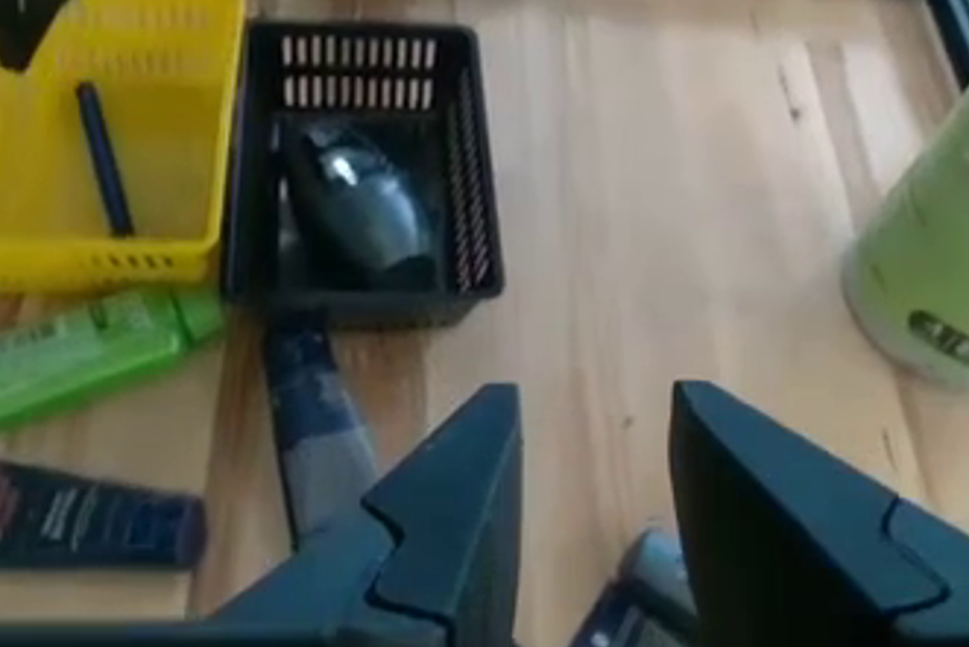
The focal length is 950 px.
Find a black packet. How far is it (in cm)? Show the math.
Position in the image: (16, 516)
Edge pixels: (54, 472), (54, 569)
Size in pixels = 569 - 472 = 97 px
True size ~ 3.6 cm
Depth = focal length * true size / size in pixels = 950 * 3.6 / 97 = 35.3 cm
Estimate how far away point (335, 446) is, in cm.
37.1
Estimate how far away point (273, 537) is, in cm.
36.7
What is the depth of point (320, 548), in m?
0.07
